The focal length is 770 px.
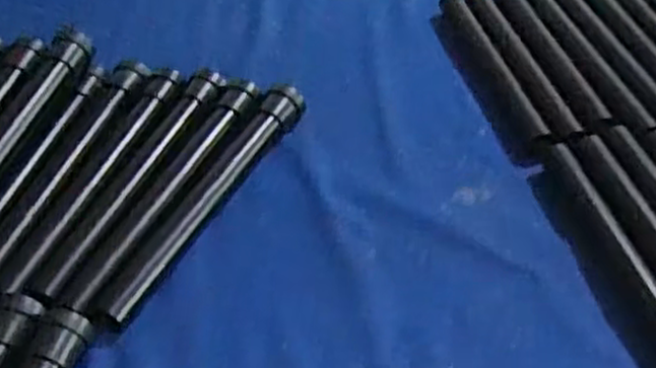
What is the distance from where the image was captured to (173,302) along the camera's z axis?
529mm

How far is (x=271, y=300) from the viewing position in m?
0.53

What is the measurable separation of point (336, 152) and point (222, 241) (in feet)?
0.40

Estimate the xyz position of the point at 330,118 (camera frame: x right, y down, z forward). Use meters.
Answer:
(0.002, -0.056, 0.652)

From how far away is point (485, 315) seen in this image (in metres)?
0.51

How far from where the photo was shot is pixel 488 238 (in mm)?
551

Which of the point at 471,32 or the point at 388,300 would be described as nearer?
the point at 388,300

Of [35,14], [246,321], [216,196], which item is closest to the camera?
[246,321]

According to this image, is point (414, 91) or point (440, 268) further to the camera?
point (414, 91)

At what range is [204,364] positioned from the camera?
1.642ft

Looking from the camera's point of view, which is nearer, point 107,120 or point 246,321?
point 246,321

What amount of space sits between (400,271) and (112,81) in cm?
30.8

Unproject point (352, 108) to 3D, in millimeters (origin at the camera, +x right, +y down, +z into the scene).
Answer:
(21, -64, 661)

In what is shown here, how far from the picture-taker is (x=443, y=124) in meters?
0.64

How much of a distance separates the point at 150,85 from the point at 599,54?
39.1 cm

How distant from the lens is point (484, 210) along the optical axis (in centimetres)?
57.1

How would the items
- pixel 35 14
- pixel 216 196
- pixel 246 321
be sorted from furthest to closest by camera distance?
pixel 35 14 > pixel 216 196 > pixel 246 321

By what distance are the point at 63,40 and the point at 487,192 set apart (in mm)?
368

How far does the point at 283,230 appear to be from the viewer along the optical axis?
0.57 m

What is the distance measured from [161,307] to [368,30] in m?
0.36

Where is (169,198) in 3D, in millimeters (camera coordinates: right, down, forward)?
(-120, 11, 584)

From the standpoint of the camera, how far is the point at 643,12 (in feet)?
2.33

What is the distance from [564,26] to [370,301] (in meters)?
0.34
